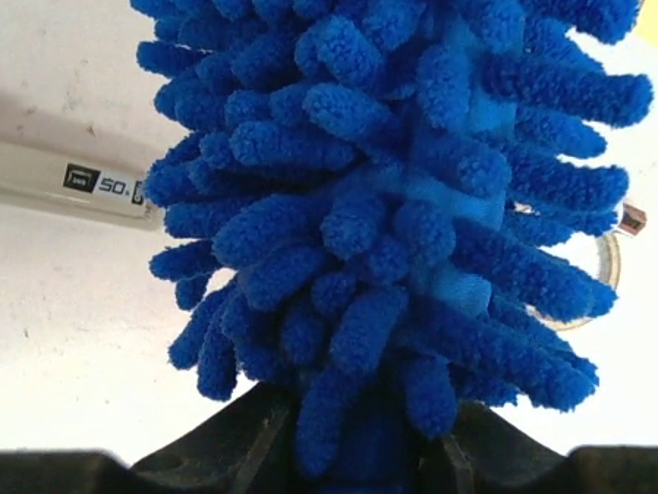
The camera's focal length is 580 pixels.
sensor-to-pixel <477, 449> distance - 8 centimetres
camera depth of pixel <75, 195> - 31 centimetres
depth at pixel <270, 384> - 11 centimetres
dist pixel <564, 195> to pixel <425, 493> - 6 centimetres
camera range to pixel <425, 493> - 10 centimetres
